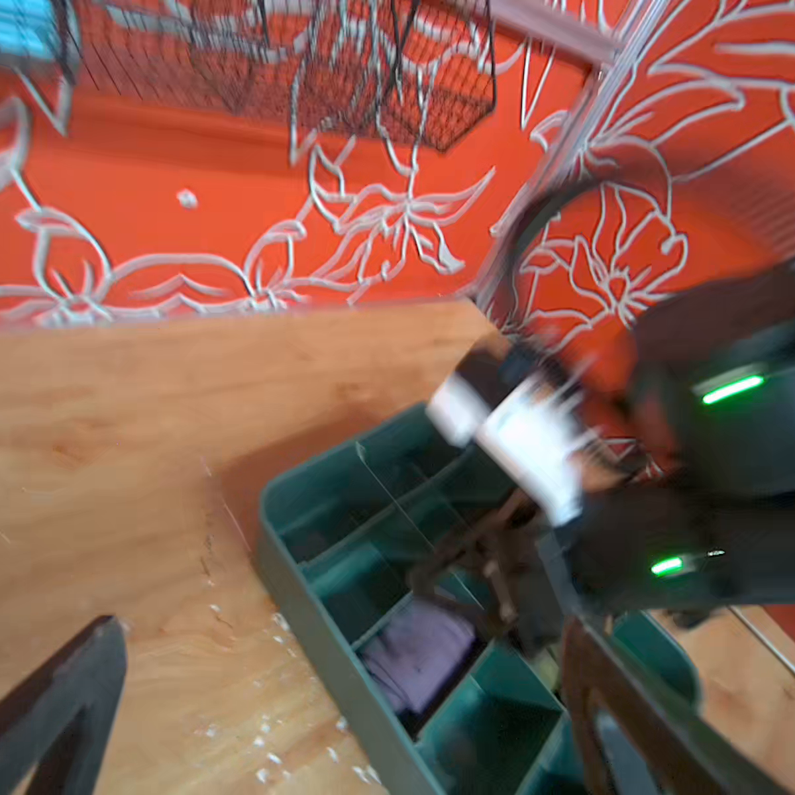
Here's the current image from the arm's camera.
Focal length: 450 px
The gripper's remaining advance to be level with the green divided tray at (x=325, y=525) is 0.26 m.
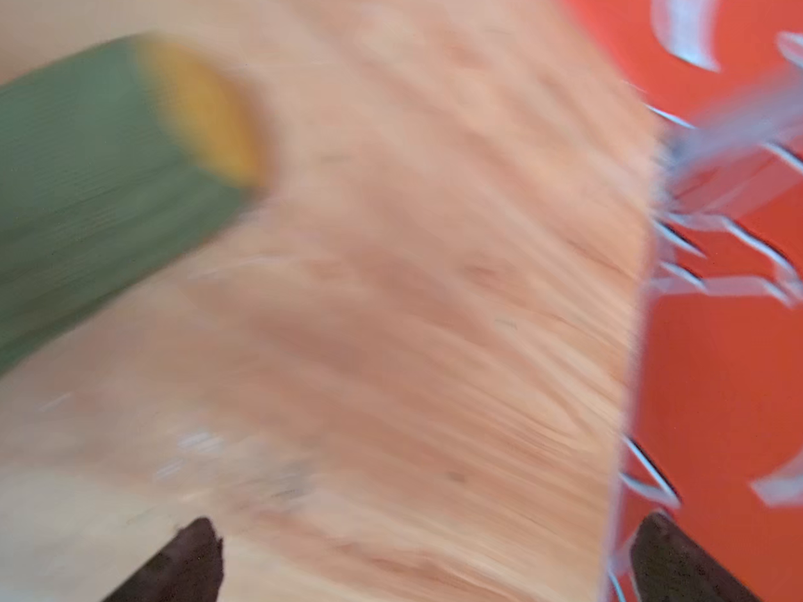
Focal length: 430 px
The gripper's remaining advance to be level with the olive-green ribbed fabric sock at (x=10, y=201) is 0.10 m.
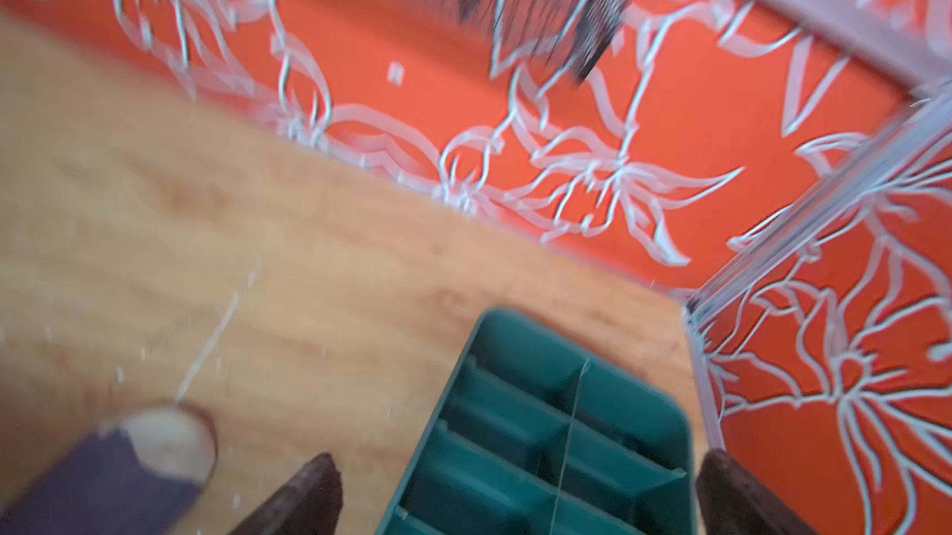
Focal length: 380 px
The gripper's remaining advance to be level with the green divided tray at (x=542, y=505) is 0.13 m.
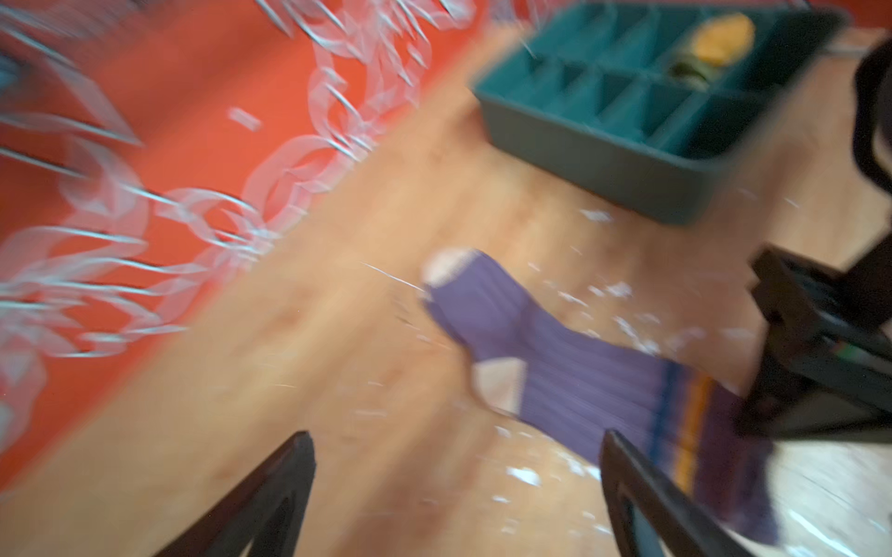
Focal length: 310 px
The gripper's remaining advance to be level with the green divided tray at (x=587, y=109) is 0.38 m.
